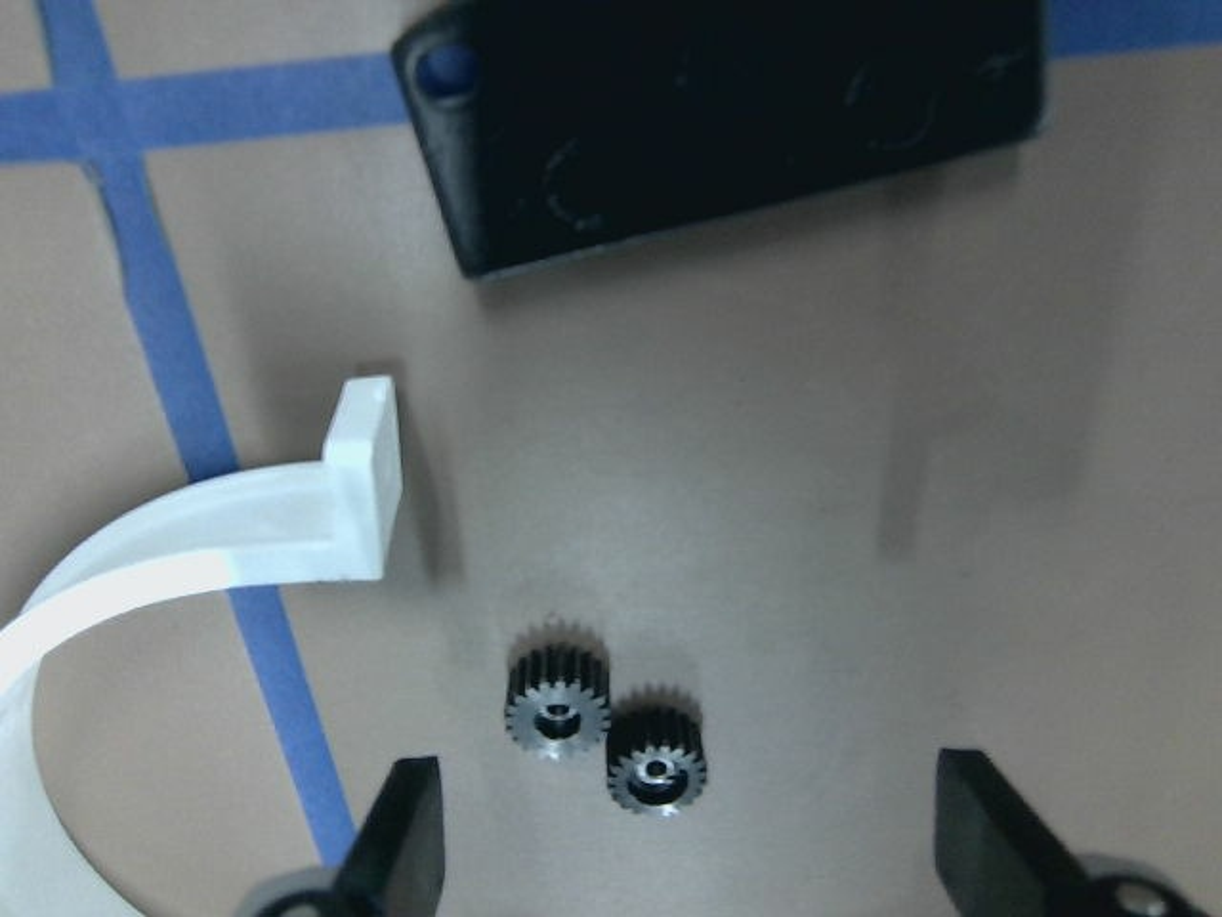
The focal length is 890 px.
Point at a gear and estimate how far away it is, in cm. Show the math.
Location: (558, 707)
Opposite edges: (554, 644), (559, 757)
Size in pixels = √((559 - 554)² + (757 - 644)²) = 113 px
Real size ≈ 2.3 cm
Distance from the camera = focal length · real size / size in pixels = 890 · 2.3 / 113 = 18.1 cm
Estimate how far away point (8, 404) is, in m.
0.153
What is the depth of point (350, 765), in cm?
19.4
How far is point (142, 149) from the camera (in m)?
0.135
